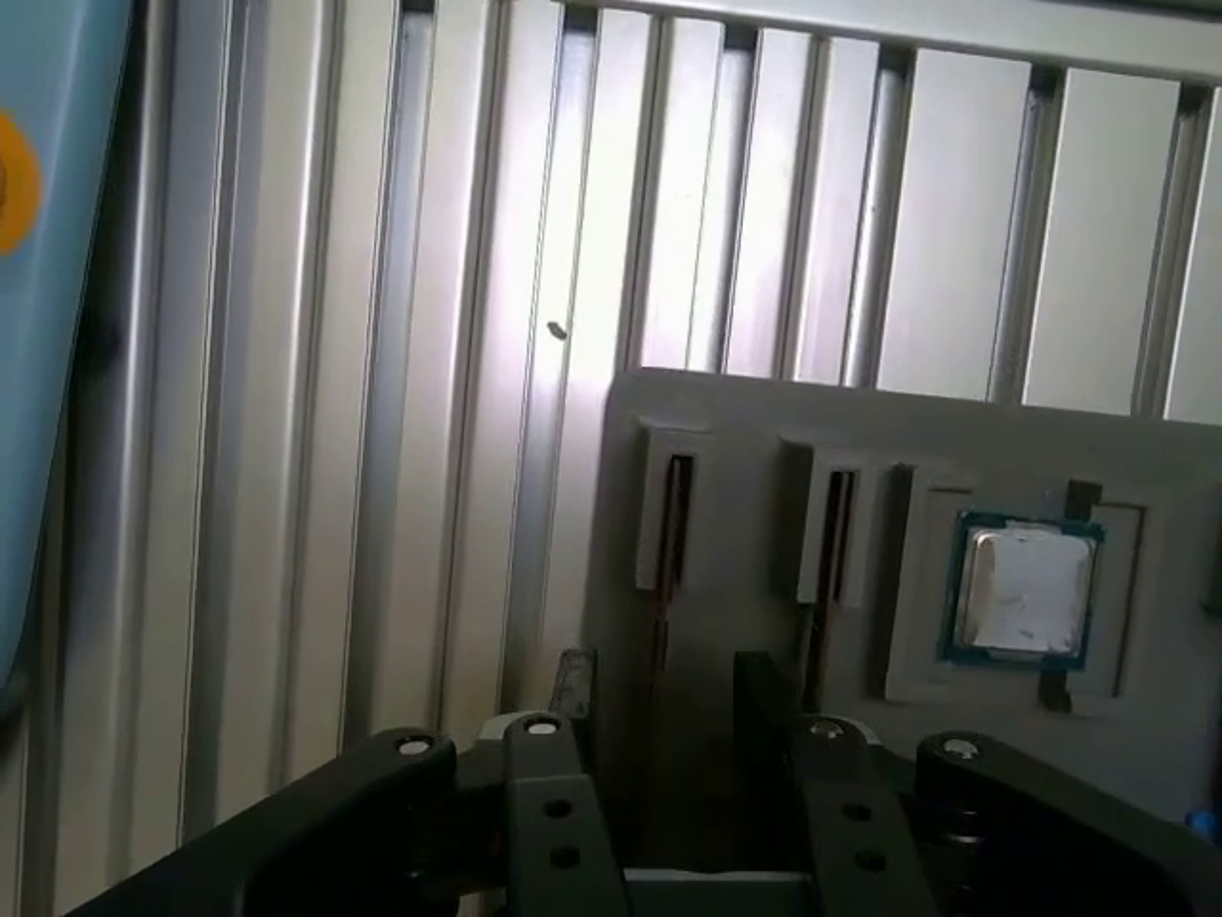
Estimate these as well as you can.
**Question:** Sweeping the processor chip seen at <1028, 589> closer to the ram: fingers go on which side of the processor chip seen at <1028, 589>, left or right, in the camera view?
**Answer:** right

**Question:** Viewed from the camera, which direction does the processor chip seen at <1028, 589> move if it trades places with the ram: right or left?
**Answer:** left

